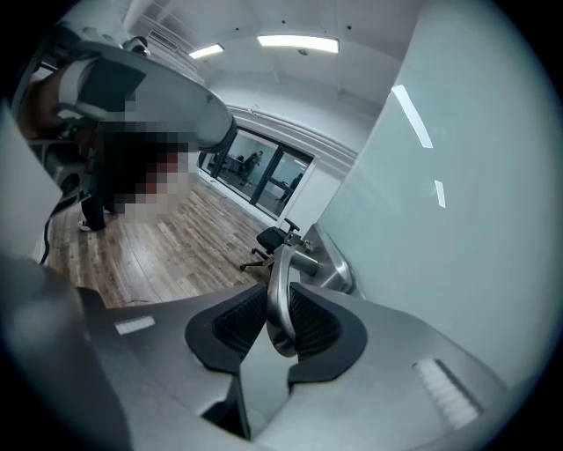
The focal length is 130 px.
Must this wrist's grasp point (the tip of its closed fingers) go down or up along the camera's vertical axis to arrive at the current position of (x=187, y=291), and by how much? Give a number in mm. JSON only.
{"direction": "down", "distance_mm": 525}

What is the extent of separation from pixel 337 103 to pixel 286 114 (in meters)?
1.06

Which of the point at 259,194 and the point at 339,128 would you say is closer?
the point at 339,128

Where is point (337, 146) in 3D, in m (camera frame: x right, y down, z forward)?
(0.988, -1.315, 2.081)

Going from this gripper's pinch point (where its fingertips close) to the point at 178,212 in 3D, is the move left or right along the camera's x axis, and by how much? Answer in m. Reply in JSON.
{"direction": "left", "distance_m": 1.459}

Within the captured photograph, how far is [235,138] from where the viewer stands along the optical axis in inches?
124.77

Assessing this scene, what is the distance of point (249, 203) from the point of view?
121.41 inches

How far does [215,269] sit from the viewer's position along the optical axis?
1220 mm

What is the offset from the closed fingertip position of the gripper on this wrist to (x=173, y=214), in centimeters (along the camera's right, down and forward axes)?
(-147.0, -13.7, 141.6)

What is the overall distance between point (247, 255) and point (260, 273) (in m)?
0.31

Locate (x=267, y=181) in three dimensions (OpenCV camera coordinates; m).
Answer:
(-0.324, -0.927, 3.016)

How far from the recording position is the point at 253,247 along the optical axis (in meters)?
1.92

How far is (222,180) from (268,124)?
189.7cm

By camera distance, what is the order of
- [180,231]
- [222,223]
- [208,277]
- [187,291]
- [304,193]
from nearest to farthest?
[187,291]
[208,277]
[180,231]
[222,223]
[304,193]

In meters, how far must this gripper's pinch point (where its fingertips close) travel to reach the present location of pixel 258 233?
2.25

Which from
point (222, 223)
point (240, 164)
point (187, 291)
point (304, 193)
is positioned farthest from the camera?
point (240, 164)

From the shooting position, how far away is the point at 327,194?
2458 millimetres

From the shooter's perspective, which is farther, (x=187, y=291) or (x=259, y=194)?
(x=259, y=194)

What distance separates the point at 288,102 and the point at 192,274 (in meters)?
3.35

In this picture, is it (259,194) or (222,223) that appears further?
(259,194)

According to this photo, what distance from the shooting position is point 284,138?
8.374 feet

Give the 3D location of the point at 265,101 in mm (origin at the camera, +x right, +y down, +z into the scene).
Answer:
(-367, -2645, 2357)

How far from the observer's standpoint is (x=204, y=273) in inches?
43.93

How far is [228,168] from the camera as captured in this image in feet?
10.93

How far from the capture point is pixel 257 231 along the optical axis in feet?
7.83

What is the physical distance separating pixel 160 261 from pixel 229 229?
109.4 centimetres

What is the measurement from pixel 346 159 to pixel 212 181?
10.343ft
